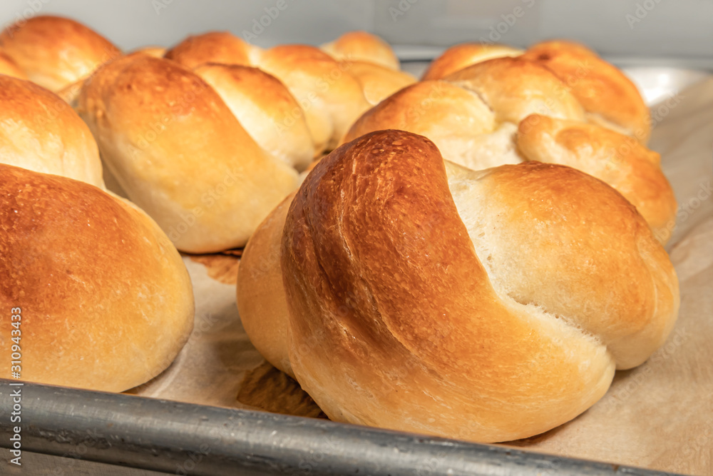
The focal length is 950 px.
If you measured the baked bread loaf @ (458, 291) with a tape, what would you get along its longest side? -> 3.9 in
